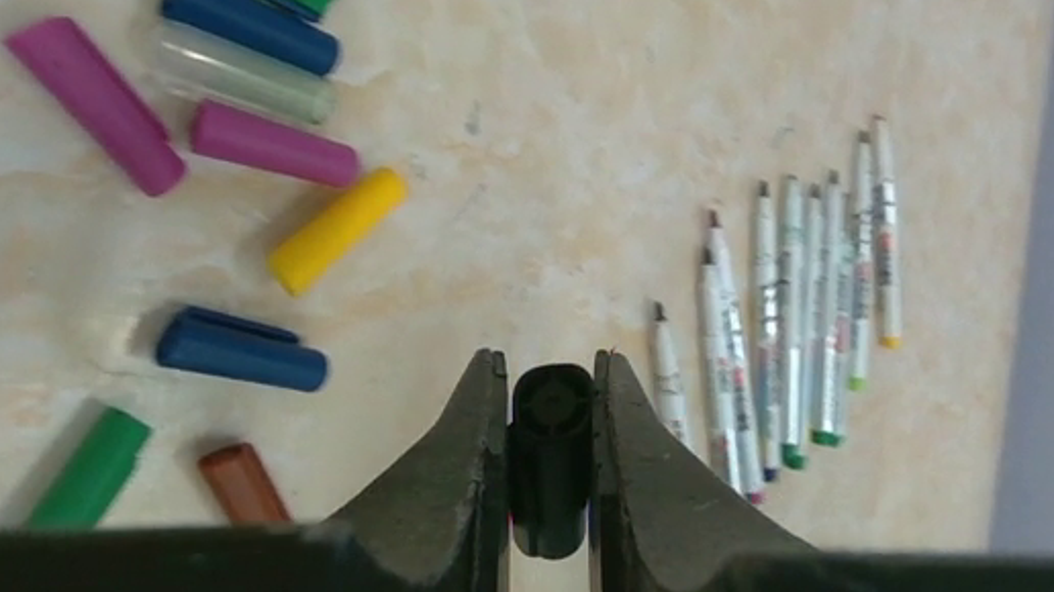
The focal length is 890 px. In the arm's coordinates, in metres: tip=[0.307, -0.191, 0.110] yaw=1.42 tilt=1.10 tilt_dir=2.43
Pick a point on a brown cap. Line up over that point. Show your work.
Brown cap: at (235, 474)
Where the gripper would land: (283, 336)
Offset right in the picture: about -0.011 m
Offset up in the picture: about -0.032 m
Picture right, in the arm's axes = (cos(yaw), sin(yaw)) = (cos(1.42), sin(1.42)) = (0.150, 0.989)
Picture up, in the arm's axes = (-sin(yaw), cos(yaw)) = (-0.989, 0.150)
Move = offset right * picture right + offset up * picture up = -0.011 * (0.150, 0.989) + (-0.032) * (-0.989, 0.150) = (0.030, -0.016) m
Goal = tip + move = (0.307, -0.191) + (0.030, -0.016) = (0.337, -0.207) m
Distance to move = sqrt(0.030^2 + (-0.016)^2) = 0.034 m
Lined up before moving (within 0.02 m)? 0.034 >= 0.02, so no
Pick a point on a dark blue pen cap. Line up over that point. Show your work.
Dark blue pen cap: at (223, 346)
Where the gripper would land: (283, 336)
Offset right in the picture: about -0.016 m
Offset up in the picture: about -0.001 m
Picture right, in the arm's axes = (cos(yaw), sin(yaw)) = (cos(1.42), sin(1.42)) = (0.150, 0.989)
Picture up, in the arm's axes = (-sin(yaw), cos(yaw)) = (-0.989, 0.150)
Move = offset right * picture right + offset up * picture up = -0.016 * (0.150, 0.989) + (-0.001) * (-0.989, 0.150) = (-0.001, -0.016) m
Goal = tip + move = (0.307, -0.191) + (-0.001, -0.016) = (0.306, -0.207) m
Distance to move = sqrt((-0.001)^2 + (-0.016)^2) = 0.016 m
Lined up before moving (within 0.02 m)? 0.016 < 0.02, so yes
